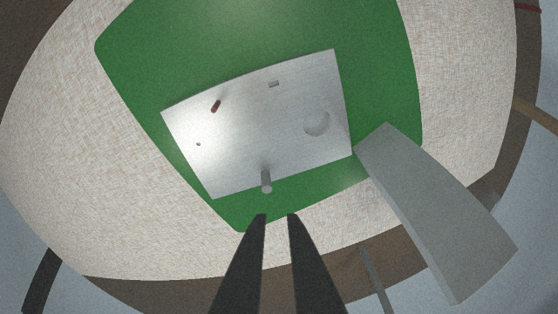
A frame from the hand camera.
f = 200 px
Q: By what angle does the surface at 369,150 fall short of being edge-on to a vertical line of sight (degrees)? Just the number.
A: 0
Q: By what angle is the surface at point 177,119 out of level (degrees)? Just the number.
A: 0
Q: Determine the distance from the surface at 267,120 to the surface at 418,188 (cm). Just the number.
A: 14
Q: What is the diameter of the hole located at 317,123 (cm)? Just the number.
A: 3
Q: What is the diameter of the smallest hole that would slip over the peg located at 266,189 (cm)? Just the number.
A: 1
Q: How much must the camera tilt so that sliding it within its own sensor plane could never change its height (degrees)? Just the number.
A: 32
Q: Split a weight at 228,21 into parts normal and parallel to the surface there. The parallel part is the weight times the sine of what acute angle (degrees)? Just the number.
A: 0
